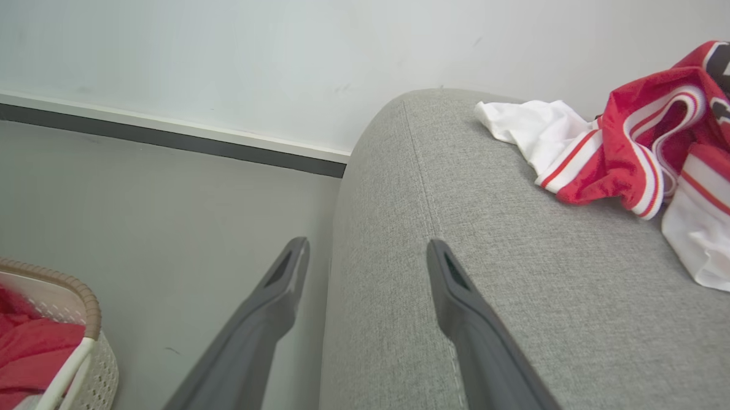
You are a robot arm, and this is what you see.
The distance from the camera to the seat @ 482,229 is 17.3 cm.
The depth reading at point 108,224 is 48.4 cm.
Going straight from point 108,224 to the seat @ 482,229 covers 57.7 cm.
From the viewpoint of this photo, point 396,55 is 54.6 cm away.
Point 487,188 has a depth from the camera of 19.7 cm.
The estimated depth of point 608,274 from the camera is 14.7 cm.
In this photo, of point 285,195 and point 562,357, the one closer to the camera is point 562,357.
